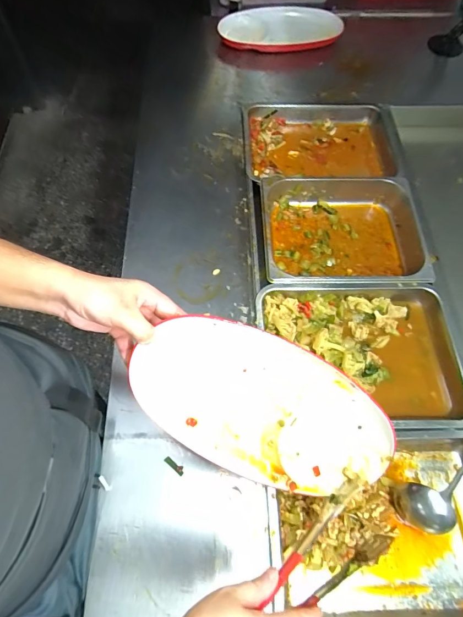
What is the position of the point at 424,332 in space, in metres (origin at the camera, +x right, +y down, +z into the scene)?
(0.351, 0.045, 0.645)

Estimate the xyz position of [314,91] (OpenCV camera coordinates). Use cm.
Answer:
(20.5, -53.7, 87.7)

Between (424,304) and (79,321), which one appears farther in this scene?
(424,304)

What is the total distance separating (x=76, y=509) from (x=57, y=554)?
1.87 inches

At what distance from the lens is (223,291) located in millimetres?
642

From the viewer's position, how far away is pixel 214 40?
3.205 ft

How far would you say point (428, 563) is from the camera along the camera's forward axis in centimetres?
50.4

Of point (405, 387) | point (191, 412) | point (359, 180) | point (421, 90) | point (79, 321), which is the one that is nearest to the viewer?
point (79, 321)

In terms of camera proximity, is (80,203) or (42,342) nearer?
(42,342)

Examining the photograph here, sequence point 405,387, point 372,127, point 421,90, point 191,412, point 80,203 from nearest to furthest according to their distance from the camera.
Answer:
point 191,412
point 405,387
point 372,127
point 421,90
point 80,203

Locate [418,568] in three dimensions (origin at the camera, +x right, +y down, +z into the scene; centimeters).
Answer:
(26.8, 37.5, 50.1)

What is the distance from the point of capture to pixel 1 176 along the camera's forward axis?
1.69 m

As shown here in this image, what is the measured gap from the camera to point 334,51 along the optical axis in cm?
95.7

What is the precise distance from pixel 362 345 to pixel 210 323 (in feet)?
1.16

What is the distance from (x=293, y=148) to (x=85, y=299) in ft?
2.25

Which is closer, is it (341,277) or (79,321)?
(79,321)

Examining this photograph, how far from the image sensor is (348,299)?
2.153 ft

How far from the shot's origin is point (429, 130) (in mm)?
902

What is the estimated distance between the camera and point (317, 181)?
75.2 centimetres

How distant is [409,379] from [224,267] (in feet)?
1.26

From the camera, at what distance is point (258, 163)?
32.76 inches

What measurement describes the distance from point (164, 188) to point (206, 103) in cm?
30.1

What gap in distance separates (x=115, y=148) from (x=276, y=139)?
1.28 m
